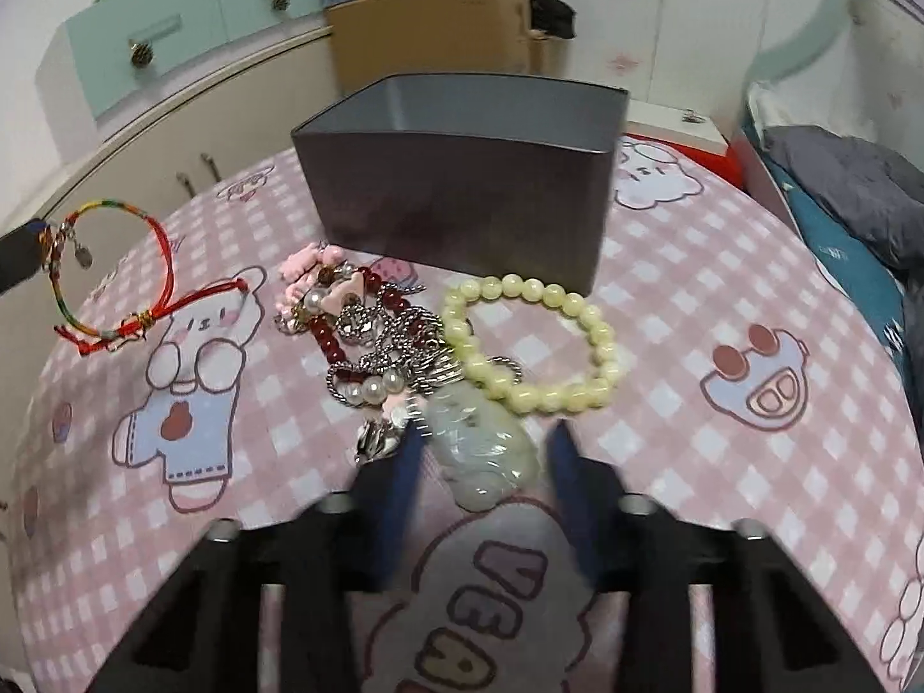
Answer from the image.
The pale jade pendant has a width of 0.029 m.
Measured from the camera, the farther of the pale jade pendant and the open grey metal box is the open grey metal box.
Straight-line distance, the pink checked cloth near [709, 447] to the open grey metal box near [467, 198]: 0.128 m.
